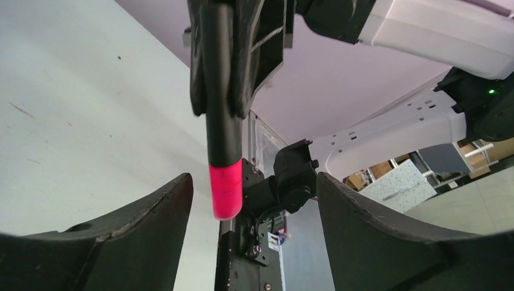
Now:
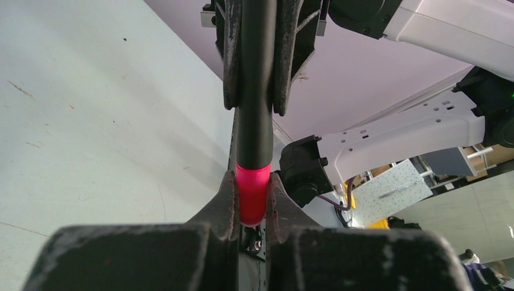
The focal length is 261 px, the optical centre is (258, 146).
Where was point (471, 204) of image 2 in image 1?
[476, 202]
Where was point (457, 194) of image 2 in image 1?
[461, 192]
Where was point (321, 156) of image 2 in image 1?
[312, 158]
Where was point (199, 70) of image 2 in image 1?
hidden
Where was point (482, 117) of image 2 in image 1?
[462, 114]
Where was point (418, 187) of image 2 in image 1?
[421, 187]
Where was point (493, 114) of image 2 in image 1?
[471, 110]
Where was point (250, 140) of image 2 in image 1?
moved
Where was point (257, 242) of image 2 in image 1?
[256, 246]
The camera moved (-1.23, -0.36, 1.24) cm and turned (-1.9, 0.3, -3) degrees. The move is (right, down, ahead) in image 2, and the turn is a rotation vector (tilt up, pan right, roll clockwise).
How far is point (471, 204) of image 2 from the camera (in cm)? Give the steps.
In image 1: (476, 202)
Lens distortion: small
Without the rotation = (476, 202) rotated by (1.9, -0.3, 3) degrees = (469, 204)
Shift in x = 469 - 471 = -2 px, too small to triangulate
Depth ~ 370.0 cm
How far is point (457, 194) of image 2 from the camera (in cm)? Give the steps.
In image 1: (461, 192)
Lens distortion: small
Without the rotation = (461, 192) rotated by (1.9, -0.3, 3) degrees = (455, 193)
Shift in x = 455 - 457 = -2 px, too small to triangulate
Depth ~ 374.3 cm
